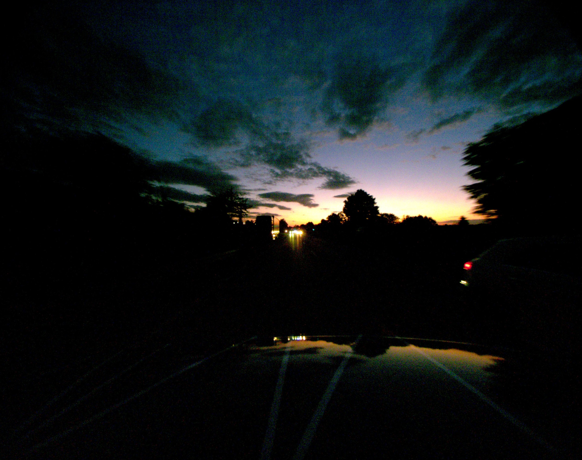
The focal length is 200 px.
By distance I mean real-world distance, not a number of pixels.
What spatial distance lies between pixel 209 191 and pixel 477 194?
39.7 metres

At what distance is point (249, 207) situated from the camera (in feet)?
141

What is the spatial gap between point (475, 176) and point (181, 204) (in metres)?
33.9

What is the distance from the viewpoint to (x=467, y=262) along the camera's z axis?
122 inches

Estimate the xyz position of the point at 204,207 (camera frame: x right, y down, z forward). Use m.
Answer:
(-16.71, -4.65, 39.16)

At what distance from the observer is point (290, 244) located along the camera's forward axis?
2380cm

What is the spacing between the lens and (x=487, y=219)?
21.8 meters

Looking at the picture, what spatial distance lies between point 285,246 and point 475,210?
66.5ft

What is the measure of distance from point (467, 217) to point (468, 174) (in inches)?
713

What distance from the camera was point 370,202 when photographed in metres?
58.8

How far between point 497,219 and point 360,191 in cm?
4140

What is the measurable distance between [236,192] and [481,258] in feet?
139

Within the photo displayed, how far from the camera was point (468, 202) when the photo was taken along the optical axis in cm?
2218

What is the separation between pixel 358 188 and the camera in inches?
2396

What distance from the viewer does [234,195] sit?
41966mm

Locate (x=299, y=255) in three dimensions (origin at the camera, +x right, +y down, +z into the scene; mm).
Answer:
(495, 1497, 13064)

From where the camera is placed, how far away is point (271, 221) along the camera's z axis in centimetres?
2987

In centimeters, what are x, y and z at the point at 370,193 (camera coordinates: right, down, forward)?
(2367, -1177, 6169)
